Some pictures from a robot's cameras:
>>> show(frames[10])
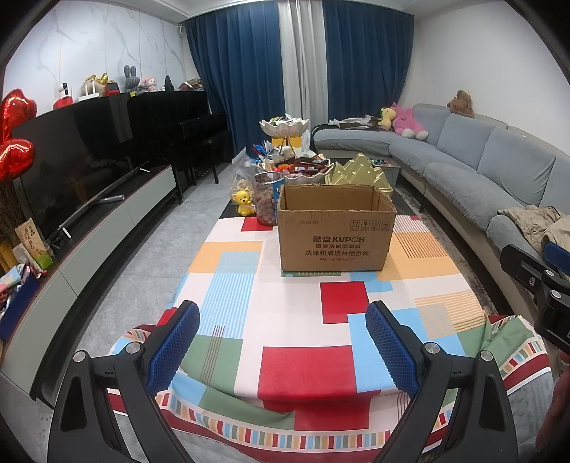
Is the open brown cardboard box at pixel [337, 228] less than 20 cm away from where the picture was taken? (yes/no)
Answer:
No
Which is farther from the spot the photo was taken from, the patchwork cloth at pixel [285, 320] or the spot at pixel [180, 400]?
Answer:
The patchwork cloth at pixel [285, 320]
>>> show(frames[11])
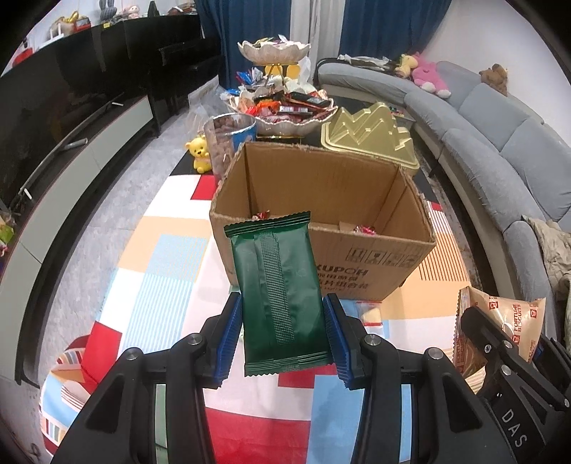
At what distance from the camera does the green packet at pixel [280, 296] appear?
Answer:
Approximately 12 cm
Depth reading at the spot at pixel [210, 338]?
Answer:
Approximately 8 cm
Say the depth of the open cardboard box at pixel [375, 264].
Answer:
Approximately 22 cm
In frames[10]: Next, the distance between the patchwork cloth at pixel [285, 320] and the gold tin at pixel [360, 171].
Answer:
Approximately 47 cm
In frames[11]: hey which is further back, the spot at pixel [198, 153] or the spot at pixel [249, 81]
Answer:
The spot at pixel [249, 81]
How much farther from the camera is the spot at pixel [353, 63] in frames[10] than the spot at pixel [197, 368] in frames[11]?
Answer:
194 cm
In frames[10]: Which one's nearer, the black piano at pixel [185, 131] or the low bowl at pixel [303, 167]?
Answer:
The low bowl
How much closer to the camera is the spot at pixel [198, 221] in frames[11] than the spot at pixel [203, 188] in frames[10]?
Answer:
175 cm
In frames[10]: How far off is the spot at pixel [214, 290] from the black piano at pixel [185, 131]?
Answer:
Approximately 166 cm
